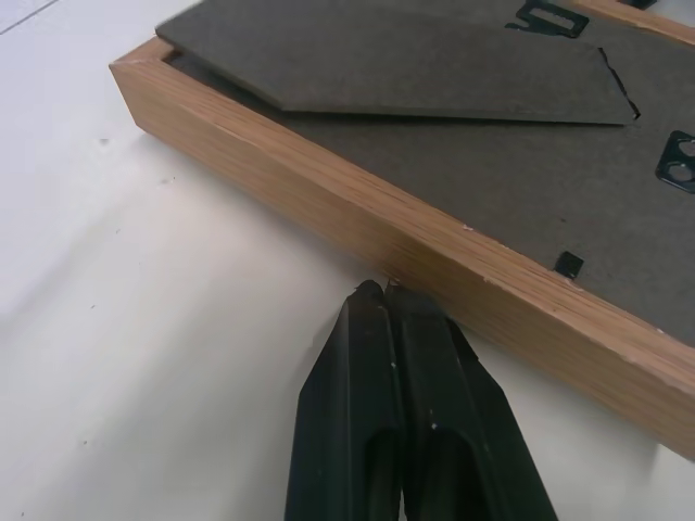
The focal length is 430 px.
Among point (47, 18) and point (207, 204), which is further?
point (47, 18)

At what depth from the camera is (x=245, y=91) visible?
104mm

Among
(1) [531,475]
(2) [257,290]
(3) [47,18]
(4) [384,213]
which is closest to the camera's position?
(1) [531,475]

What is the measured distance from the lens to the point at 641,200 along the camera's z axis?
9.9 centimetres

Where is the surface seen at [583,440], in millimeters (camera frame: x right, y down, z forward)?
(56, 42, 100)

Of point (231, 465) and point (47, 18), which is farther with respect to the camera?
point (47, 18)

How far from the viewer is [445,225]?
0.288 ft

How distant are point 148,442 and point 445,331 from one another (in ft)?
0.239

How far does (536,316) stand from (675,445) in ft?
0.129

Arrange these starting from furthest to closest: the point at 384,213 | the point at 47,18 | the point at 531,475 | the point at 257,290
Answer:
1. the point at 47,18
2. the point at 257,290
3. the point at 384,213
4. the point at 531,475

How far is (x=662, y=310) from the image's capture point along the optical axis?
83 mm

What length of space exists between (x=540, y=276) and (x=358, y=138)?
50 millimetres

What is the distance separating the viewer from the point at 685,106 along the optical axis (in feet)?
0.387

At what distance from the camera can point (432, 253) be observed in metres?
0.085

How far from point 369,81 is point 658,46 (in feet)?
0.324

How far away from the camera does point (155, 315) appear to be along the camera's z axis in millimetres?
111

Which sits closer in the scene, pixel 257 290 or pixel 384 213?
pixel 384 213

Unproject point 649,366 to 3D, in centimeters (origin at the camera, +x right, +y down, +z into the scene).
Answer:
(5.5, 1.9, 7.6)

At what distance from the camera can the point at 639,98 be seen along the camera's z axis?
118 mm

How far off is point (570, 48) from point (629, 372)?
0.328 feet

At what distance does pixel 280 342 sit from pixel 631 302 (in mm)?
78

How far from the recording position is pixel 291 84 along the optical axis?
0.326 feet

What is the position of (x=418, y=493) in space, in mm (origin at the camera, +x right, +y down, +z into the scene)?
(10, 33, 61)
